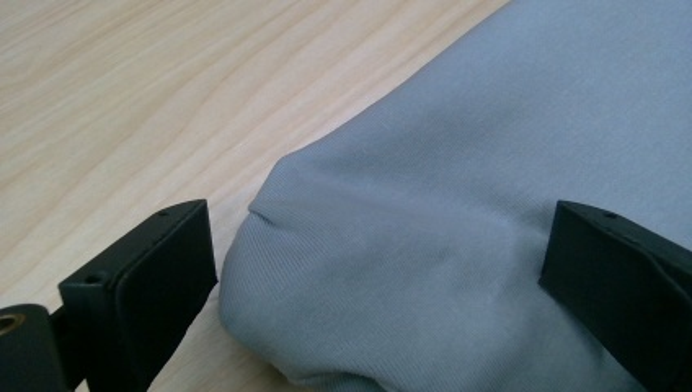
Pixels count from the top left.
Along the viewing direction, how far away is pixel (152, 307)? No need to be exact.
7 cm
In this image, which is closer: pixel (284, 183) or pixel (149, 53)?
pixel (284, 183)
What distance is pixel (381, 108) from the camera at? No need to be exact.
10 cm
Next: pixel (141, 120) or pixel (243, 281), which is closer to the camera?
pixel (243, 281)
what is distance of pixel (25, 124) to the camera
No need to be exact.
13 cm
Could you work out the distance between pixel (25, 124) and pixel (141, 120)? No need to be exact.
5 cm
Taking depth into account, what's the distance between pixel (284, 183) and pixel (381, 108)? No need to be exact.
4 cm
